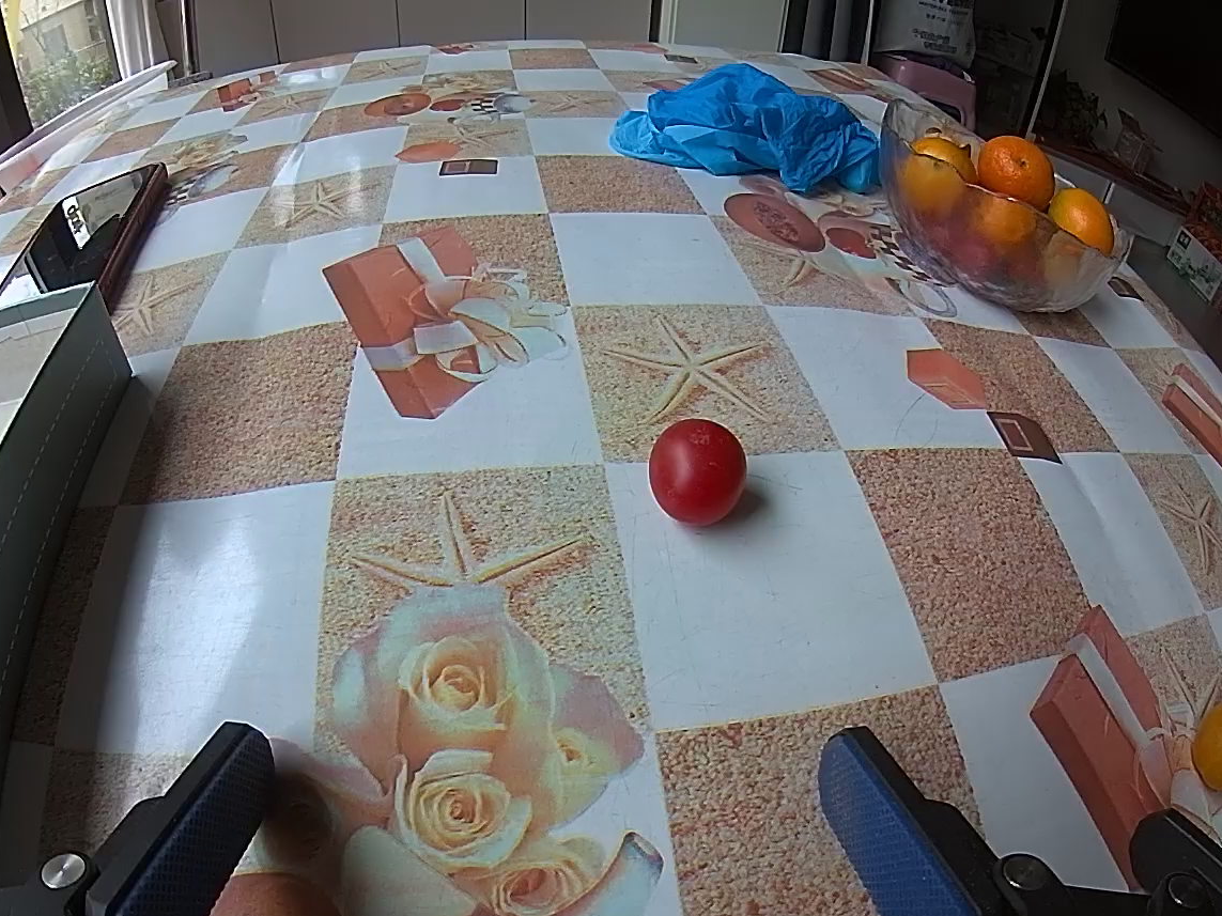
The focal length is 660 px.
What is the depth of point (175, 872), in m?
0.07
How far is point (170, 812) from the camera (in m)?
0.08
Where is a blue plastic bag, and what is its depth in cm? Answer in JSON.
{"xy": [732, 118], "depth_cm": 24.9}
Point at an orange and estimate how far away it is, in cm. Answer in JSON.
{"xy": [1011, 166], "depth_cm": 20.3}
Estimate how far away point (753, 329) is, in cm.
19.0
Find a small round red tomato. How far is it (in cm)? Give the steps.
Pixel: (697, 465)
Endpoints: (697, 419), (697, 524)
Size in pixels = 524 - 419 = 105 px
Real size ≈ 2.2 cm
Distance = focal length × real size / size in pixels = 660 × 2.2 / 105 = 13.8 cm
